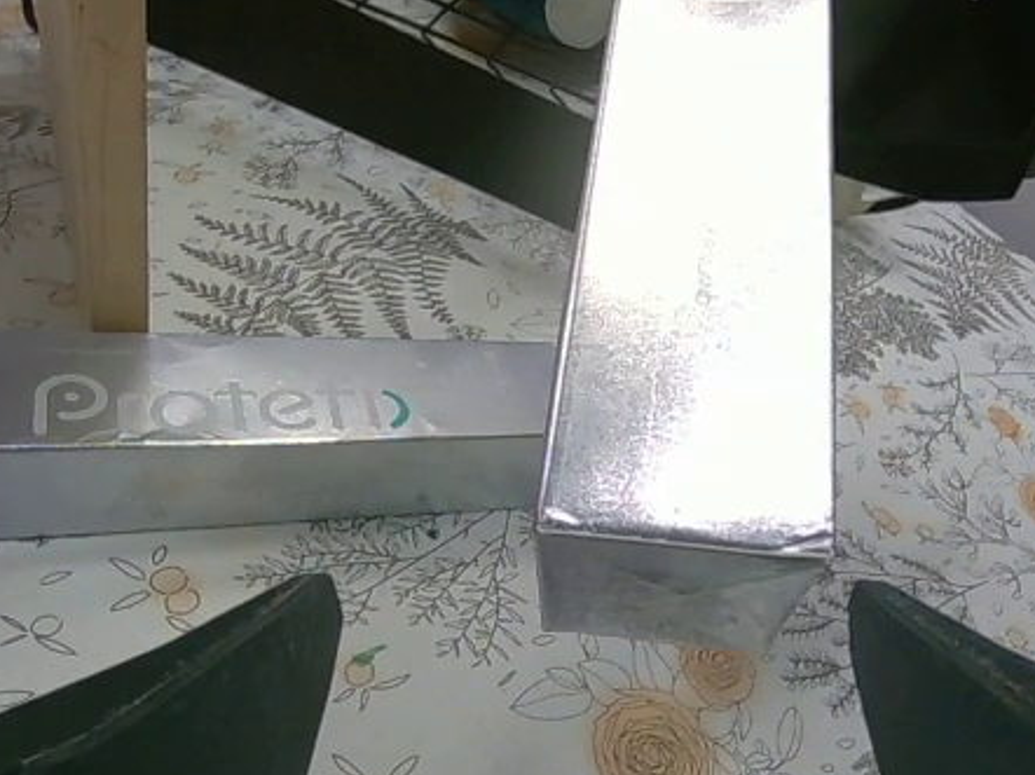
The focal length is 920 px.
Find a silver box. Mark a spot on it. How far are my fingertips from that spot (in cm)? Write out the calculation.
Where the fingertips would meet: pixel (591, 602), depth ≈ 14.9 cm
Silver box: pixel (99, 434), depth ≈ 23.1 cm
Ahead = object depth - fingertip depth = 23.1 - 14.9 = 8.2 cm
Right of the fingertips ≈ -12.6 cm
Down from the fingertips ≈ -3.2 cm
Total distance = √(ahead² + right² + down²) = √(8.2² + (-12.6)² + (-3.2)²) = 15.4 cm
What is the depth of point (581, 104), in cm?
51.6
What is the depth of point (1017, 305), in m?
0.556
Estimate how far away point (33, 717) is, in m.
0.088
